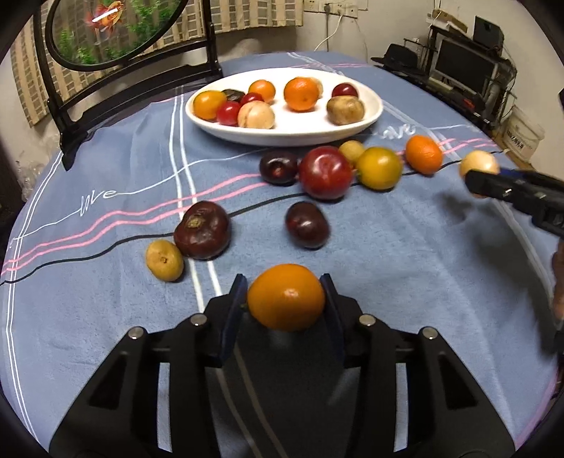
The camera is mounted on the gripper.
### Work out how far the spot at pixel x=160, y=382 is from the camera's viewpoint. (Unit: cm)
8.8 cm

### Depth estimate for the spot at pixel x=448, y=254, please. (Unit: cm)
13.4 cm

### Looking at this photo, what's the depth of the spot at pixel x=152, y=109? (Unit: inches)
12.1 in

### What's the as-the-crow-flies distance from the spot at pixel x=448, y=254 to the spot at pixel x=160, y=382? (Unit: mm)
222 mm

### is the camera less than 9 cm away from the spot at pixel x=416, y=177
No

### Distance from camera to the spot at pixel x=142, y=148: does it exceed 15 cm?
Yes

